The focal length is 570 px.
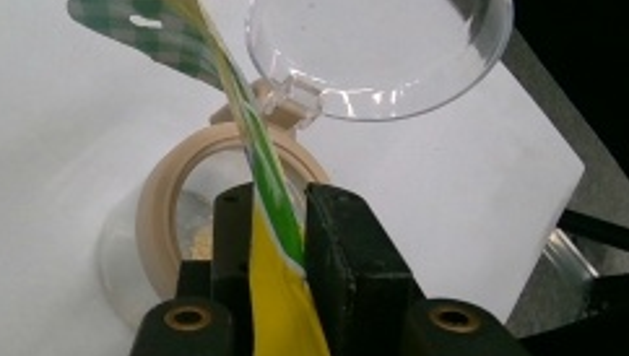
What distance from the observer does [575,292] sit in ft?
5.212

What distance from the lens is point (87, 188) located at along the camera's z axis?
0.264m

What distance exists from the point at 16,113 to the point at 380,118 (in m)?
0.170

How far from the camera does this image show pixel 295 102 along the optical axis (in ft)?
0.701

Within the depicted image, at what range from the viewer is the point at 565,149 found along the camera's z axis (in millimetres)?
470

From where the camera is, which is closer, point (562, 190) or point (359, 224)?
point (359, 224)

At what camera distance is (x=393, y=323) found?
8.0 centimetres

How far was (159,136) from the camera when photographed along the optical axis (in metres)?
0.292

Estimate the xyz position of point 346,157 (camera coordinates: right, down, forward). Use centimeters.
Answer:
(1.8, -1.2, 35.5)

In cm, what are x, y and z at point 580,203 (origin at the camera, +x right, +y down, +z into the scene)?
(69.2, 7.3, 160.3)

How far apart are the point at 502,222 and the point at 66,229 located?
295mm

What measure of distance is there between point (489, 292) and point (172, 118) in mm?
238

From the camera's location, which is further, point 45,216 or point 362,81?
point 45,216

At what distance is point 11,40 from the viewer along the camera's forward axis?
263 millimetres

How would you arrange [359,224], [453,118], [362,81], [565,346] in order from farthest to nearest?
[565,346]
[453,118]
[362,81]
[359,224]

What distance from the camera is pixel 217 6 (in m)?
0.335

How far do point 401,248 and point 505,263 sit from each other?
89 millimetres

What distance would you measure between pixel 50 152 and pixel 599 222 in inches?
55.58

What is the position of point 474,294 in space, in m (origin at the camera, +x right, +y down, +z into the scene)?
(0.102, 0.077, 0.382)

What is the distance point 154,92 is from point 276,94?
110 millimetres

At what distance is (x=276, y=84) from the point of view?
0.674 feet

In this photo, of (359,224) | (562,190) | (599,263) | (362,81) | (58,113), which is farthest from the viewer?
(599,263)

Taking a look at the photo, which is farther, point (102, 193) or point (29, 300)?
point (102, 193)
